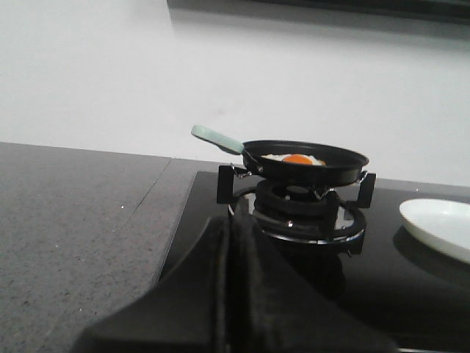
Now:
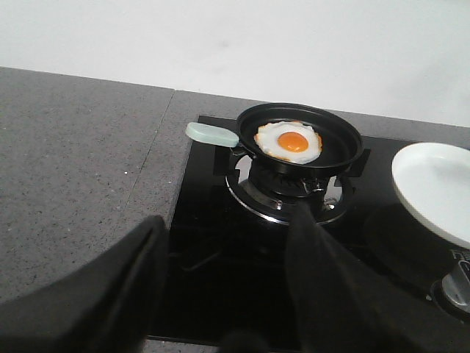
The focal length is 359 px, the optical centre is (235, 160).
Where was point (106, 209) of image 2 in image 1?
[99, 231]
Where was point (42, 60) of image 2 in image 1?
[43, 134]
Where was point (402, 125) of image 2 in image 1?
[400, 183]
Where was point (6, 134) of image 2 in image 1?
out of view
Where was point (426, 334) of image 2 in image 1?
on the gripper
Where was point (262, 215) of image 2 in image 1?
[272, 235]
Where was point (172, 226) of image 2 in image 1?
[174, 242]
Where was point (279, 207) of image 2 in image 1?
[290, 225]
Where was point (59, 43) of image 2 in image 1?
[63, 116]
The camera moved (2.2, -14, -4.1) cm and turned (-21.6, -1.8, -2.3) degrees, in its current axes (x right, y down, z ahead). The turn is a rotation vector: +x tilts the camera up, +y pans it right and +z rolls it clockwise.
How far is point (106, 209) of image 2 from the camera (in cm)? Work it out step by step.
In image 1: (99, 231)
Lens distortion: small
Corrected for the turn = (99, 231) rotated by (21.6, 1.8, 2.3) degrees = (112, 89)
Shift in y = 89 - 209 = -120 px
Pixels from centre = 89 - 160 = -71 px
Depth = (focal length · move down - pixels from centre · move ahead) / shift = (359 · (-14) - (-71) · (-4.1)) / (-120) = (-5026 - 291.1) / (-120) = -5317.1 / (-120) = 44.3 cm
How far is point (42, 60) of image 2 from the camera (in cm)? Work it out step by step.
In image 1: (43, 134)
Lens distortion: small
Corrected for the turn = (43, 134) rotated by (21.6, 1.8, 2.3) degrees = (41, -20)
Shift in y = -20 - 60 = -80 px
Pixels from centre = -20 - 160 = -180 px
Depth = (focal length · move down - pixels from centre · move ahead) / shift = (359 · (-14) - (-180) · (-4.1)) / (-80) = (-5026 - 738) / (-80) = -5764 / (-80) = 72.0 cm
